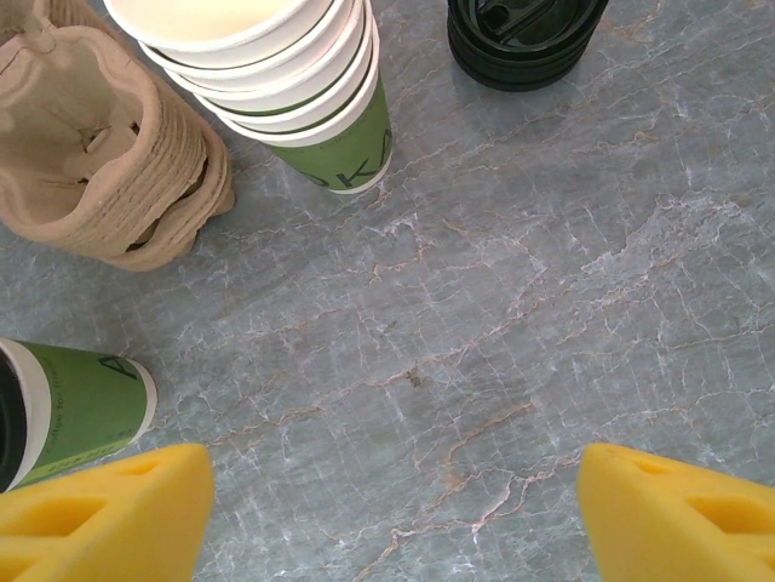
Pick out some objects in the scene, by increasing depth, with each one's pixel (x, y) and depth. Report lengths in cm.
- stacked paper cups: [302, 80], 18.0 cm
- black plastic lid: [12, 410], 21.0 cm
- green paper cup: [62, 409], 23.6 cm
- green paper cup: [349, 152], 25.1 cm
- black plastic lid: [505, 45], 26.8 cm

